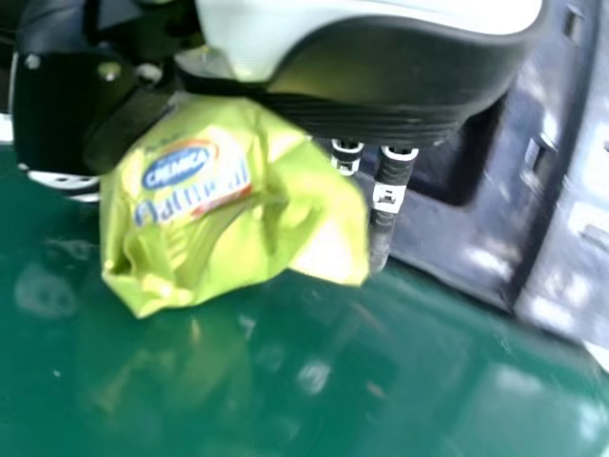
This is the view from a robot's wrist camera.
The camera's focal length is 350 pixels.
Query: Where along the depth axis is point (522, 191), counting from the camera? (Unit: inches) Tell me briefly.
Result: Approximately 7.1 inches.
Query: Are the camera and point (584, 174) separated by more than 2.7 inches?
Result: yes
Query: Which has the larger distance to the camera, point (548, 262) or point (475, 179)? Tell me briefly.
Result: Point (475, 179), by depth.
